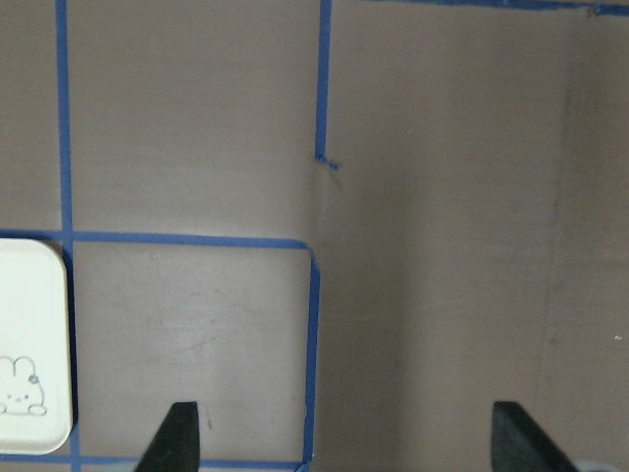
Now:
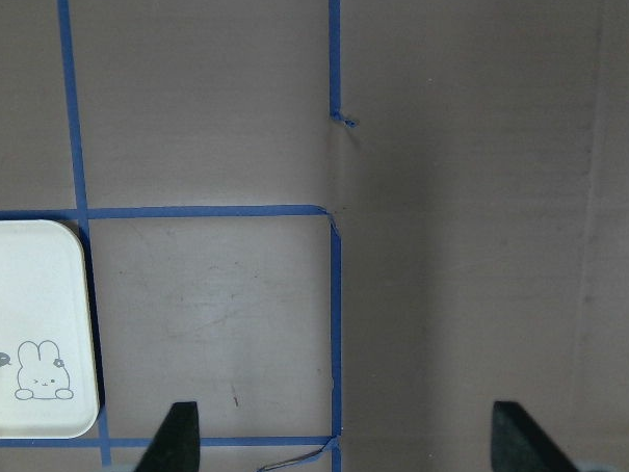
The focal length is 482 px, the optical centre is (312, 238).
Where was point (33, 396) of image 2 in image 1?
[6, 411]
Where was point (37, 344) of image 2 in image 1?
[13, 360]
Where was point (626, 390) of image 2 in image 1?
[582, 429]
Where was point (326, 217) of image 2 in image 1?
[307, 252]
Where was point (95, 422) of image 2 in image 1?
[67, 439]
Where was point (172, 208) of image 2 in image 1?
[157, 234]
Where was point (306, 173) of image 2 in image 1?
[290, 208]
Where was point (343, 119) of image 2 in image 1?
[327, 161]
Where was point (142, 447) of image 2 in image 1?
[113, 466]
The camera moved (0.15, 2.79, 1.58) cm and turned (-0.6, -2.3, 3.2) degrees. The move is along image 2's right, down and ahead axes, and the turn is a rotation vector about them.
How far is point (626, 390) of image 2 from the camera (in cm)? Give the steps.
Same point in image 1: (582, 429)
Lens distortion: small
Corrected for the turn = (582, 429) rotated by (0.6, 2.3, -3.2) degrees = (617, 412)
Parallax in y = 412 - 390 = 22 px
Pixels from centre = 412 - 238 = 174 px
Depth = (focal length · move down - pixels from centre · move ahead) / parallax = (482 · 2.79 - 174 · 1.58) / 22 = (1344.78 - 274.92) / 22 = 1069.86 / 22 = 48.6 cm
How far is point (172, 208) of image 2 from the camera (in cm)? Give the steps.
Same point in image 1: (157, 234)
Lens distortion: small
Corrected for the turn = (157, 234) rotated by (0.6, 2.3, -3.2) degrees = (178, 237)
Parallax in y = 237 - 208 = 29 px
Pixels from centre = 237 - 238 = -1 px
Depth = (focal length · move down - pixels from centre · move ahead) / parallax = (482 · 2.79 - (-1) · 1.58) / 29 = (1344.78 - (-1.58)) / 29 = 1346.36 / 29 = 46.4 cm
